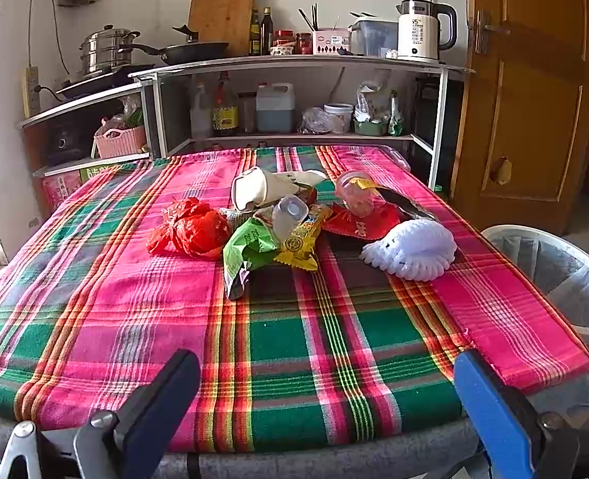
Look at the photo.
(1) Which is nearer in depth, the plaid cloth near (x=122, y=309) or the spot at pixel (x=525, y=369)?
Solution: The spot at pixel (x=525, y=369) is closer to the camera.
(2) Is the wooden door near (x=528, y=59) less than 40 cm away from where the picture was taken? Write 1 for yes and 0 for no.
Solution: 0
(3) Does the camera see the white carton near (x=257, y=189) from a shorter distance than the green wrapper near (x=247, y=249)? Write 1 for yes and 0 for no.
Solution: 0
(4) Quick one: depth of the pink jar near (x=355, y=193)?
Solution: The depth is 0.322 m.
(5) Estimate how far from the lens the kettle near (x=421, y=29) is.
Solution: Roughly 0.840 m from the viewpoint.
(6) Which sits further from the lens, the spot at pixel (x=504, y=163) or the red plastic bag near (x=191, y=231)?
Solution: I'd go with the spot at pixel (x=504, y=163).
